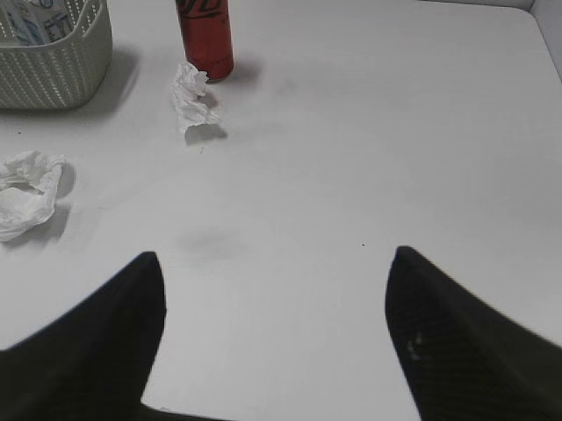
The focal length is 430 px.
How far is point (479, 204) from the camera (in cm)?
39.8
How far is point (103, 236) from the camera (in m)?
0.383
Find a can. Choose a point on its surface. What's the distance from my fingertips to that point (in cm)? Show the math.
Where the fingertips would meet: at (278, 285), depth ≈ 12.1 cm
Can: at (204, 17), depth ≈ 45.5 cm
Forward = object depth − fingertip depth = 45.5 − 12.1 = 33.4 cm
Right of the fingertips ≈ -8.2 cm
Down from the fingertips ≈ -21.1 cm
Total distance = √(forward² + right² + down²) = √(33.4² + (-8.2)² + (-21.1)²) = 40.3 cm
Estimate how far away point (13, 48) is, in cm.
39.6
